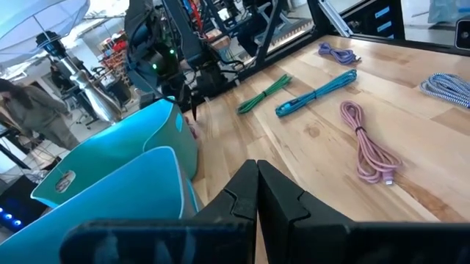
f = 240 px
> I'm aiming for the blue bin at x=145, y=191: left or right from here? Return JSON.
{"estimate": "left"}
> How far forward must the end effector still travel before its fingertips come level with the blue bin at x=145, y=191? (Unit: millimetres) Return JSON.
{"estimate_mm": 180}
